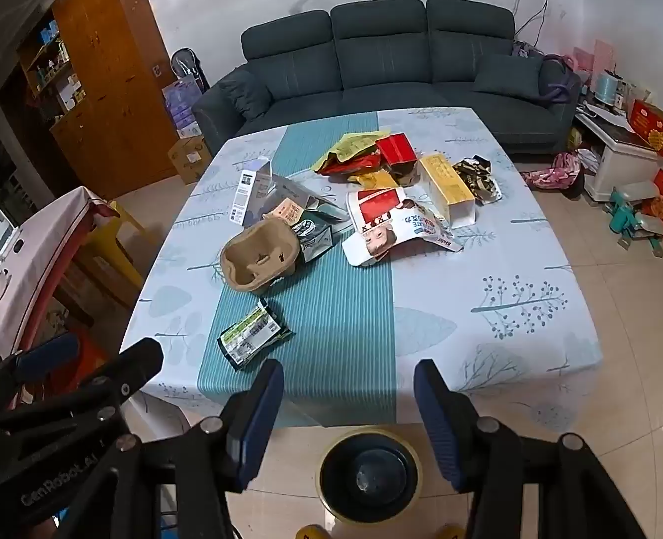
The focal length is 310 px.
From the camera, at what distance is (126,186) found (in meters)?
2.312

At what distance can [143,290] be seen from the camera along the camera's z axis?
447mm

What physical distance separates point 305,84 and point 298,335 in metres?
1.811

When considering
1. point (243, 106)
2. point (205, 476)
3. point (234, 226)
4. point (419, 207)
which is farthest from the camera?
point (243, 106)

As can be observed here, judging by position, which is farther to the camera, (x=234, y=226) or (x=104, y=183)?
(x=104, y=183)

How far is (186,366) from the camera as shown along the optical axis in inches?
13.34

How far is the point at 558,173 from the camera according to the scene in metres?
1.165

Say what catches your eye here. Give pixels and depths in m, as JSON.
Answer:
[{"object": "dark bin", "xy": [369, 477], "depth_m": 0.732}, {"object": "white-purple box", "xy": [249, 191], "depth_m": 0.438}, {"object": "yellow box", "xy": [450, 185], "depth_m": 0.373}, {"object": "brown pulp cup tray", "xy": [258, 257], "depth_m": 0.415}, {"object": "green-black wrapper", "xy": [251, 332], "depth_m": 0.333}]

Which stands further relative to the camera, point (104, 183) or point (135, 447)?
point (104, 183)

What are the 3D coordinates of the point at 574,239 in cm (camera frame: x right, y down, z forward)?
(111.8, -15.9, 107.4)

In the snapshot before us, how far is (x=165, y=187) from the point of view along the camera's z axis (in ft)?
7.072

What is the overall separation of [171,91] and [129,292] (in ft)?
4.753

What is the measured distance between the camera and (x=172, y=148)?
1.866 metres

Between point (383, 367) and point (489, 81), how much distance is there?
1.662m

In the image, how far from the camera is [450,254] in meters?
0.365

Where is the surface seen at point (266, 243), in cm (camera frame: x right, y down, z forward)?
(-9.0, -3.6, 41.4)

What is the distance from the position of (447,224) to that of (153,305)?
1.490ft

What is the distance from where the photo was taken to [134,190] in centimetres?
234.8
